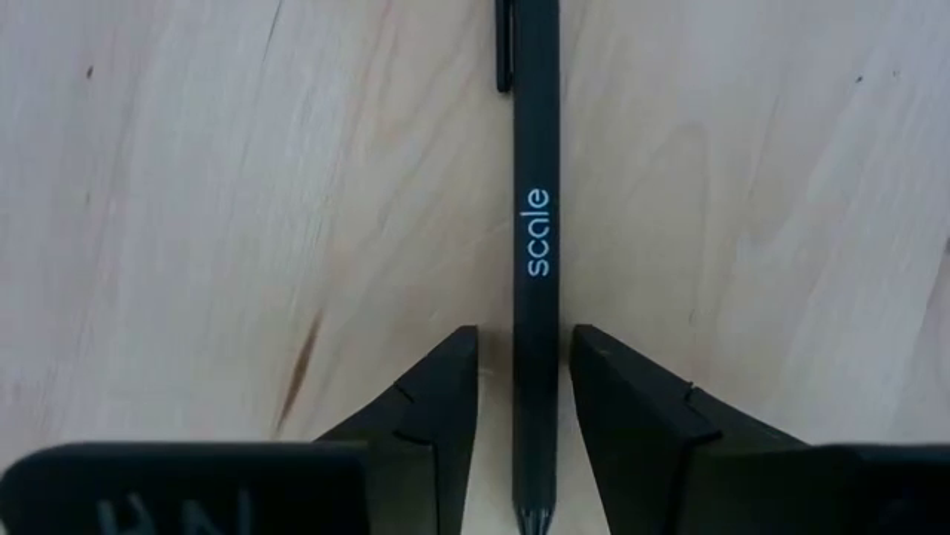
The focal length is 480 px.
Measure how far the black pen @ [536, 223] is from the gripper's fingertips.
3.2 cm
